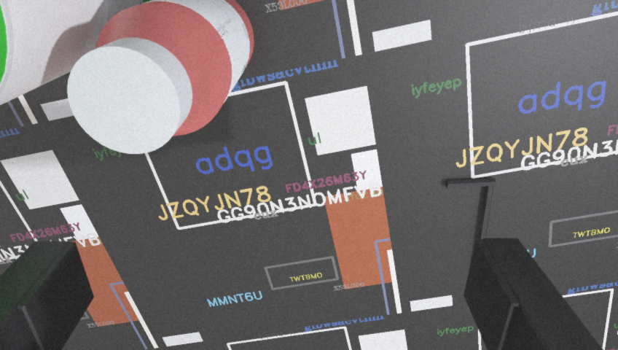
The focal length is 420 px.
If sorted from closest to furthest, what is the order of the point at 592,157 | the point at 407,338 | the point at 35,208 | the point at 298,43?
the point at 298,43
the point at 592,157
the point at 35,208
the point at 407,338

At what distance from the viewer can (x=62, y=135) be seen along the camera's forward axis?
0.23m

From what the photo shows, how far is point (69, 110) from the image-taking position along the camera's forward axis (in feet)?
0.72

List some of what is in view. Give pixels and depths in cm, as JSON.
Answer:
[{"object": "bottle", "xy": [159, 71], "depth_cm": 11.0}]

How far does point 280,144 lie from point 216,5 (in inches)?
3.26

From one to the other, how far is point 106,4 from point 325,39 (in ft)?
0.31

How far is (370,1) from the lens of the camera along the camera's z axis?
19.5cm

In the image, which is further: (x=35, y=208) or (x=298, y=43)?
(x=35, y=208)

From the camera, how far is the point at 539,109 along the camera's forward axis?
0.711ft

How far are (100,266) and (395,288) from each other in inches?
7.42

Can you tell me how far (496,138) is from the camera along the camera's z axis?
0.737 ft

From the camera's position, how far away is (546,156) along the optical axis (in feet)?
0.75

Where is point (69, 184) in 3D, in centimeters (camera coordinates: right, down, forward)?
(-13.6, 0.6, 24.2)

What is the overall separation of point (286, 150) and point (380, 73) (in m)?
0.06

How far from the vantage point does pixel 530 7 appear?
195 mm

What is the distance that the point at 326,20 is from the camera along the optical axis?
0.20 metres

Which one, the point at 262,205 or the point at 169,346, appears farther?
the point at 169,346

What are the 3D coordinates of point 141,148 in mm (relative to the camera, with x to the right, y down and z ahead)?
(-48, -8, 121)
